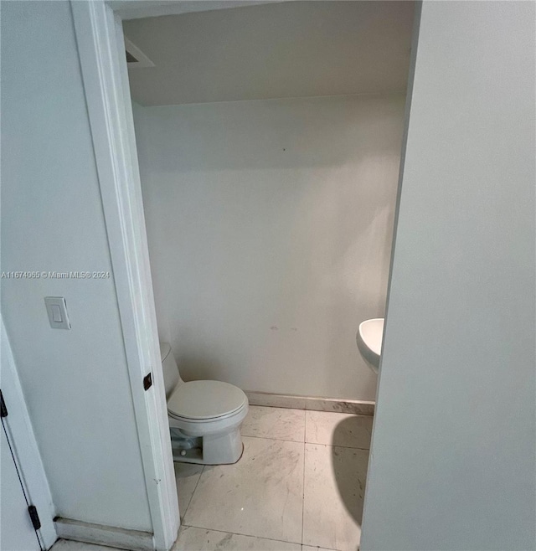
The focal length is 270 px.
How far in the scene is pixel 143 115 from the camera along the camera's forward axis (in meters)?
1.66

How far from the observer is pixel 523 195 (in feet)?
2.25

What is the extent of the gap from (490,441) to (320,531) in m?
0.91

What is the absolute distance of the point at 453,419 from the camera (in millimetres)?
863

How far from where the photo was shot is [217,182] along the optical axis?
5.57 ft

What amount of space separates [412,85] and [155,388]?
1.27 m

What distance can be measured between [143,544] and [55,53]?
6.05 feet

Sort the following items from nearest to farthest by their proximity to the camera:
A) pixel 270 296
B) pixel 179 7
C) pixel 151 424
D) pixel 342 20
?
pixel 179 7, pixel 342 20, pixel 151 424, pixel 270 296

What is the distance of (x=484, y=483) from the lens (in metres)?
0.90

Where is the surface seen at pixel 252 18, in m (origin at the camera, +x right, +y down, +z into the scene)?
(-0.05, -0.82, 0.87)

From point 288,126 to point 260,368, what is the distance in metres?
1.61

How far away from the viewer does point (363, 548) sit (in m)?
1.07

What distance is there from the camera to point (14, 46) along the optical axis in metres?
0.77

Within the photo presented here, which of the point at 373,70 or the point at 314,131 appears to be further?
the point at 314,131

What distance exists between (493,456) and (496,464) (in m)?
0.03

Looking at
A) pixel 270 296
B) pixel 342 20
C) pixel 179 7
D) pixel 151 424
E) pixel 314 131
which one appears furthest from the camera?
pixel 270 296

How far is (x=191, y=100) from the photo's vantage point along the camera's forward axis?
5.08ft

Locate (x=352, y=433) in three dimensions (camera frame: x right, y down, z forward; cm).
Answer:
(56, 105, 181)

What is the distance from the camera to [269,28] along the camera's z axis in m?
0.91

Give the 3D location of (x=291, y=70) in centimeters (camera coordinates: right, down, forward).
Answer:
(11, -91, 121)

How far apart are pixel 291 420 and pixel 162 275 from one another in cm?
136

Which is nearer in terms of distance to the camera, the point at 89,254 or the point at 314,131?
the point at 89,254

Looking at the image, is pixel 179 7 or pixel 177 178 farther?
pixel 177 178
